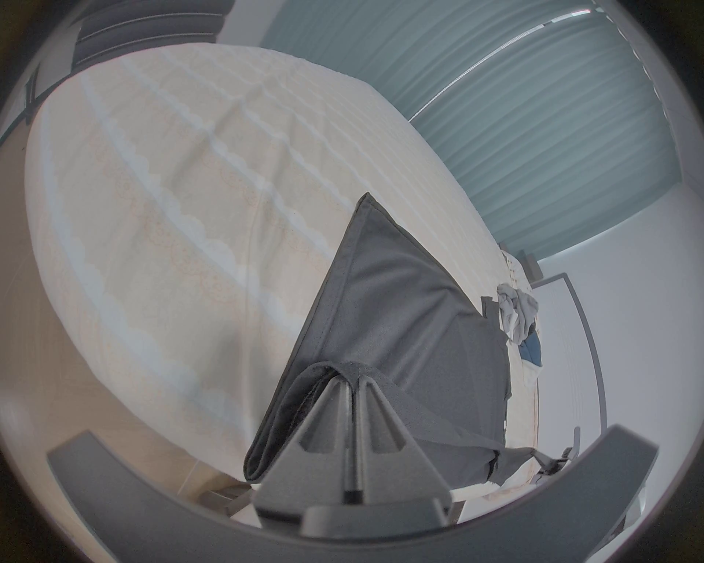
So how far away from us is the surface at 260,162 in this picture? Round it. 16cm.
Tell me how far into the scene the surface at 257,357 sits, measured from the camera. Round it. Around 11cm.
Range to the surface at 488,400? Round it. 28cm or so.
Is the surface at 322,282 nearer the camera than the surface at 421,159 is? Yep.
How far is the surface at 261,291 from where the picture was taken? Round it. I'd estimate 13cm.
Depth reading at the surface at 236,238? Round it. 13cm.
